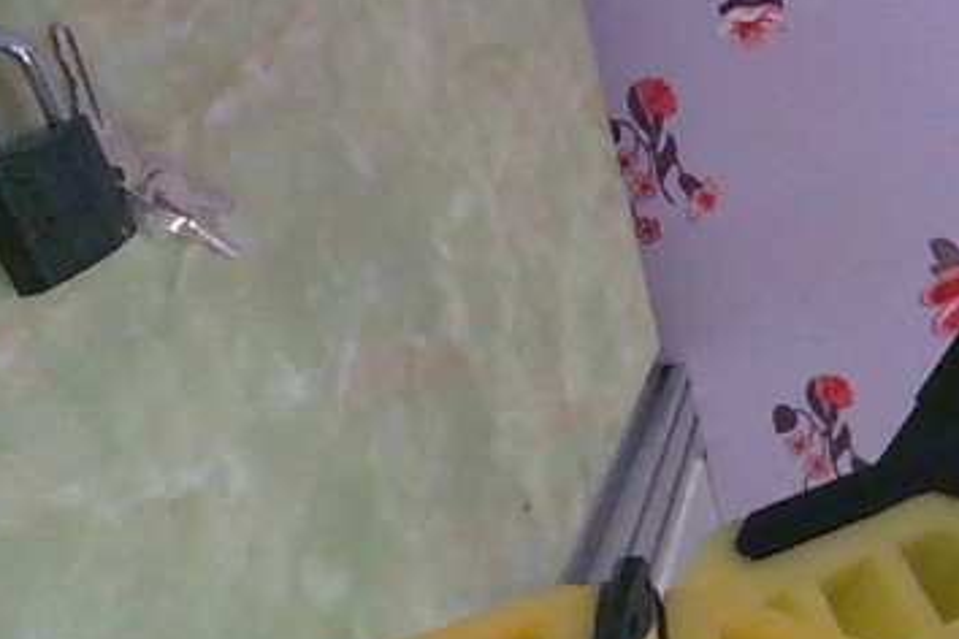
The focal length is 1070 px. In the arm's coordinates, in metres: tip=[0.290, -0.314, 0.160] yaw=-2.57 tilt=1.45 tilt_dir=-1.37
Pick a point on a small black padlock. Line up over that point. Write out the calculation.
Small black padlock: at (44, 196)
Spot straight below the gripper: left of the picture
Offset right in the picture ≈ 0.026 m
Offset up in the picture ≈ 0.099 m
Picture right, in the arm's axes = (cos(yaw), sin(yaw)) = (cos(-2.57), sin(-2.57)) = (-0.841, -0.541)
Picture up, in the arm's axes = (-sin(yaw), cos(yaw)) = (0.541, -0.841)
Move = offset right · picture right + offset up · picture up = 0.026 · (-0.841, -0.541) + 0.099 · (0.541, -0.841) = (0.032, -0.097) m
New position = tip + move = (0.290, -0.314) + (0.032, -0.097) = (0.322, -0.411) m
Distance to move = √(0.032² + (-0.097)²) = 0.102 m
Lined up before the move (within 0.02 m)? 0.102 ≥ 0.02, so no
